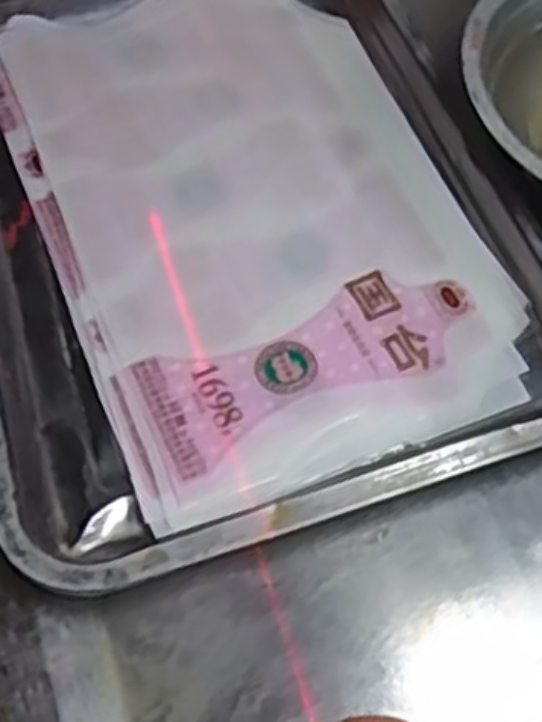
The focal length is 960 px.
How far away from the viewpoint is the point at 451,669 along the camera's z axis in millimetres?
357

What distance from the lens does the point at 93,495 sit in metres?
0.383

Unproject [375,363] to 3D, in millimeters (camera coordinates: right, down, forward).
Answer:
(46, 1, 417)

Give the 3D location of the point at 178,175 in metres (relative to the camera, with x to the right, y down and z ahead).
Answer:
(-0.046, -0.093, 0.476)

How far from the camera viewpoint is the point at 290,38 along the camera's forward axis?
52.5cm

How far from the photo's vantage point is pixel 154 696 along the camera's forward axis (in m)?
0.352

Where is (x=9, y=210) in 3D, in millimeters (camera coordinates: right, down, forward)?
(-124, -73, 462)

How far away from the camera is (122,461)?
1.274 ft

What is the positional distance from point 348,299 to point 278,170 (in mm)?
87

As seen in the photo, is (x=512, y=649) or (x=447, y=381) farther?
(x=447, y=381)

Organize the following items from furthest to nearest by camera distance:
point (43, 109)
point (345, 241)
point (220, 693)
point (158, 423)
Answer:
point (43, 109) → point (345, 241) → point (158, 423) → point (220, 693)

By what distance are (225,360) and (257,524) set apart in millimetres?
83

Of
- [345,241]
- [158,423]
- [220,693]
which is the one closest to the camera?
[220,693]

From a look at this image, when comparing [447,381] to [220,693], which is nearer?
[220,693]

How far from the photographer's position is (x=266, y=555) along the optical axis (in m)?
0.376

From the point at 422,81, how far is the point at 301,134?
0.075 metres

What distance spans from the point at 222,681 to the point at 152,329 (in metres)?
0.149

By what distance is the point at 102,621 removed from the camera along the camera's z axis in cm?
36.5

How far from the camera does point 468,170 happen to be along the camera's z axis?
469 millimetres

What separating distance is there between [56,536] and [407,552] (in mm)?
134

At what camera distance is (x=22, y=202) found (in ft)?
1.533

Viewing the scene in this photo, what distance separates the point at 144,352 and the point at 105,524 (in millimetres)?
80

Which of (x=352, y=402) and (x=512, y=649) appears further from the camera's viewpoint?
(x=352, y=402)
